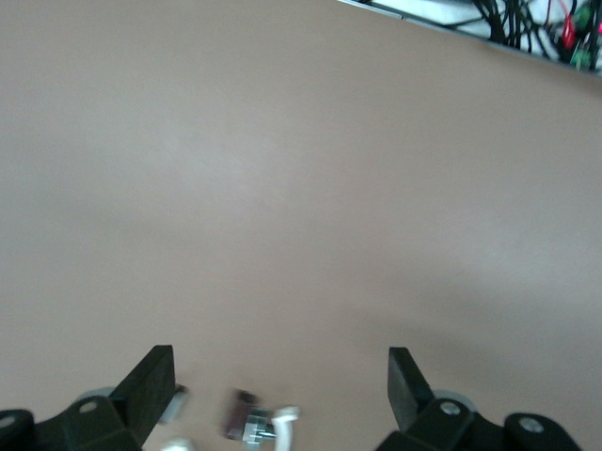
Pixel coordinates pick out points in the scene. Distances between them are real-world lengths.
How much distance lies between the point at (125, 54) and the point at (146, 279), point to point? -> 33.0 cm
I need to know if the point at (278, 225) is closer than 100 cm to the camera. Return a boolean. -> true
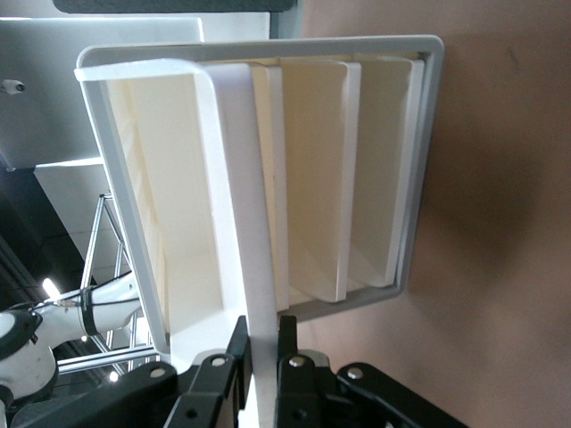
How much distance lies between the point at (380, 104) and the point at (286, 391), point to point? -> 30.2 cm
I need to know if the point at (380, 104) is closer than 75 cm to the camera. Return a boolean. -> true
